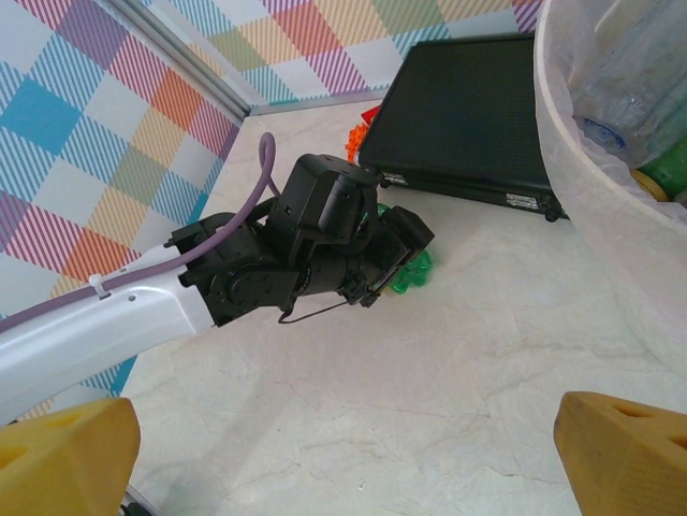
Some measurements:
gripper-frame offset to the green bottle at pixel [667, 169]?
Move the gripper 17.8 cm right, 1.6 cm up and 16.1 cm forward.
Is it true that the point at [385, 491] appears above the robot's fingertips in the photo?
No.
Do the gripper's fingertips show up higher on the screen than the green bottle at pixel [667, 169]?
No.
